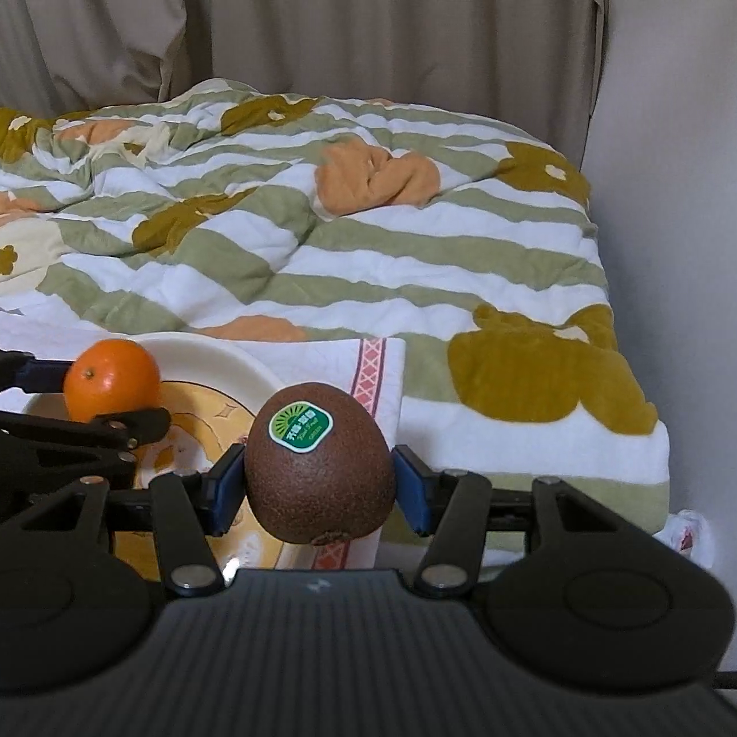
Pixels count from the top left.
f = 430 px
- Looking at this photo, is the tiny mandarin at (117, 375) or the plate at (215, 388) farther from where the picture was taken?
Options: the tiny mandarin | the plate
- the plate
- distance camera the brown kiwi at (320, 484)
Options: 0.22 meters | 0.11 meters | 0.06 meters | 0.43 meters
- 0.11 meters
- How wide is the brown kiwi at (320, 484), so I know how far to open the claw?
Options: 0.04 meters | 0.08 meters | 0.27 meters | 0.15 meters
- 0.04 meters
